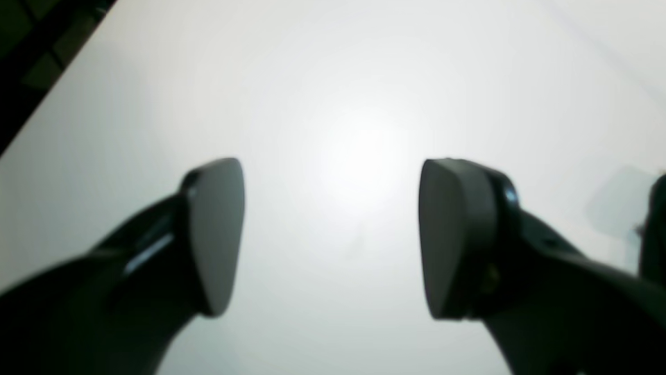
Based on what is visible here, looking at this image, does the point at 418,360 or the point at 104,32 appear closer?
the point at 418,360

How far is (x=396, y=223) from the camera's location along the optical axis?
27.1cm

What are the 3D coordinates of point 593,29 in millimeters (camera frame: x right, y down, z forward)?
(241, -146, 351)

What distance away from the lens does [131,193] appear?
0.273 meters

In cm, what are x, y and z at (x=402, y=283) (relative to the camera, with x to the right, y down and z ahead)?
(4.8, 6.6, 25.5)

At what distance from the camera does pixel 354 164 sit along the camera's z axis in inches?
11.36

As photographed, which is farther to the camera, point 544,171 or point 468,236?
point 544,171

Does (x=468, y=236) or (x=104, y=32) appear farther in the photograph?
(x=104, y=32)

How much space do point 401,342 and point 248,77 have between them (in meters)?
0.235

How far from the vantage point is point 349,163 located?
0.289m

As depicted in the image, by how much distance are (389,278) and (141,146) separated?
0.209 metres

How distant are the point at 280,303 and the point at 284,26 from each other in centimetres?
23.6

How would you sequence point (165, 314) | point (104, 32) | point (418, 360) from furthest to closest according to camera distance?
point (104, 32) → point (418, 360) → point (165, 314)

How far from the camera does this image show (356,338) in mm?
241

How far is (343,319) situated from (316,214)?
7.5 centimetres

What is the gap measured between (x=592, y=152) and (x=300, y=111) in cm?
23.5

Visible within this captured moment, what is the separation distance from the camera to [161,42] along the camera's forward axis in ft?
1.071

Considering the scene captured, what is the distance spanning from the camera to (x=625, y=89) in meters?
0.325

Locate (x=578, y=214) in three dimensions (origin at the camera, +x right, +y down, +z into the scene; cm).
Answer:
(18.3, 2.0, 27.8)

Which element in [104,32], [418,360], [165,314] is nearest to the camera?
[165,314]

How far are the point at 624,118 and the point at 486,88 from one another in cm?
11.7

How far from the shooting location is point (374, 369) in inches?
9.19

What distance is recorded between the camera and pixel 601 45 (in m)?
0.344
